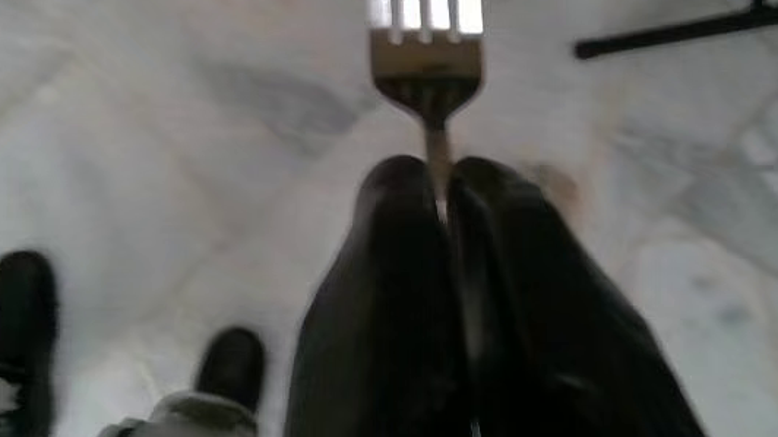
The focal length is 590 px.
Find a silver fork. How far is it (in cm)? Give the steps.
Position in the image: (426, 60)
Opposite edges: (370, 51), (481, 51)
Size in pixels = 481 − 370 = 111 px
Actual size ≈ 2.2 cm
Distance = focal length × actual size / size in pixels = 590 × 2.2 / 111 = 11.7 cm
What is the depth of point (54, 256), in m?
0.63
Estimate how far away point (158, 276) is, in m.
0.63
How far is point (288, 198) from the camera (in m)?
0.66
